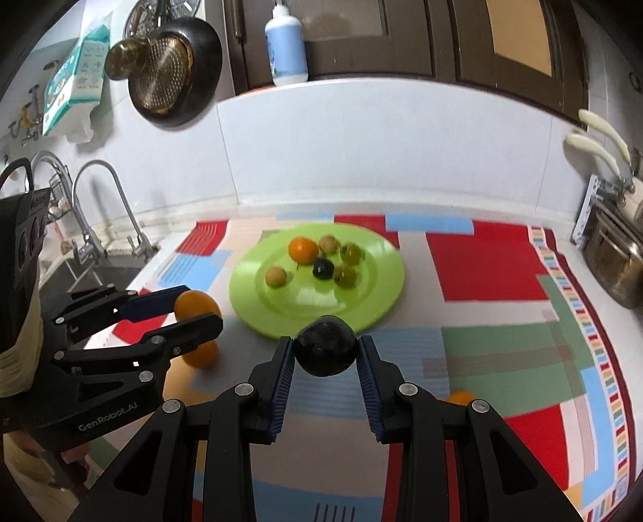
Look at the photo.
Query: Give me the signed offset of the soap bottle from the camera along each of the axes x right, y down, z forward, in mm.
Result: (-49, -325, 277)
